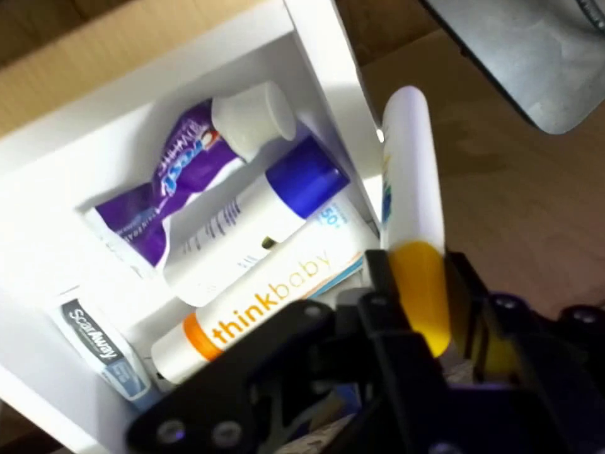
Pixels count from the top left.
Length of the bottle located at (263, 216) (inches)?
roughly 4.6 inches
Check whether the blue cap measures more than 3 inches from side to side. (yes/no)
no
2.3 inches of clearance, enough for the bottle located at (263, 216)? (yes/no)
yes
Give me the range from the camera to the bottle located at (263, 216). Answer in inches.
roughly 10.0 inches
